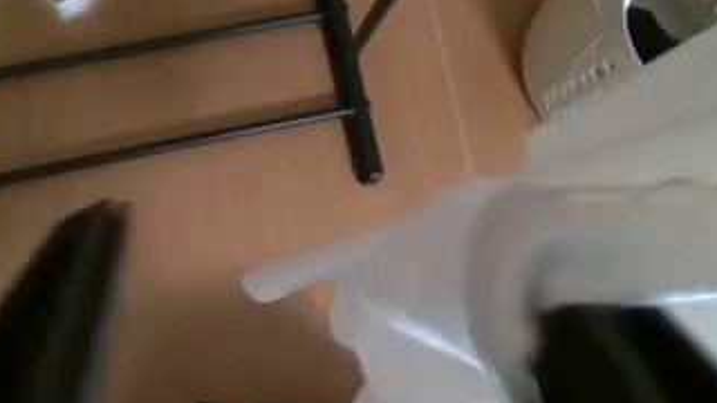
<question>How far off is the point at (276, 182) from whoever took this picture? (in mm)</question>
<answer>1175</answer>
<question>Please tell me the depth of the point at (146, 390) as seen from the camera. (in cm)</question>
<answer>107.8</answer>
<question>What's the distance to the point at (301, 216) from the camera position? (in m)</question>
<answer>1.177</answer>
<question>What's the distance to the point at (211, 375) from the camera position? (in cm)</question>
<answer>110.5</answer>
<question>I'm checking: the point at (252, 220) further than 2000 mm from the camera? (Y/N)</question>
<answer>N</answer>
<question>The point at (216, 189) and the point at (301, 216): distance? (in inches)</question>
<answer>5.6</answer>
